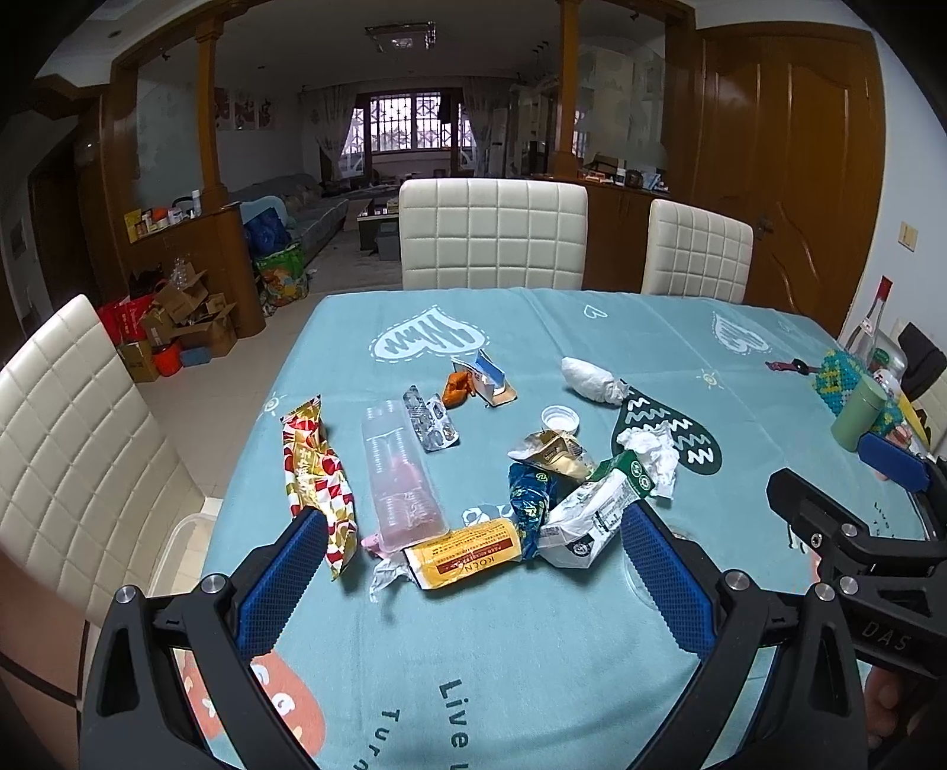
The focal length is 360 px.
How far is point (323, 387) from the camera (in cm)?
42.7
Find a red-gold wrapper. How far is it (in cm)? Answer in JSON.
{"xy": [321, 486], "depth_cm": 30.3}
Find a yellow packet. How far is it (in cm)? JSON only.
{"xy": [467, 551], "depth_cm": 24.6}
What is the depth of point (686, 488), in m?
0.316
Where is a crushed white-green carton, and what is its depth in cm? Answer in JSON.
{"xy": [593, 516], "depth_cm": 23.9}
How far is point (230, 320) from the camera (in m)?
1.894
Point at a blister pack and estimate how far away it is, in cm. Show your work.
Pixel: (429, 419)
Edge pixels: (412, 385), (444, 449)
Apparent size = √((444 - 412)² + (449 - 385)²) = 72 px
Actual size ≈ 7.6 cm
Depth = focal length · actual size / apparent size = 360 · 7.6 / 72 = 38.0 cm
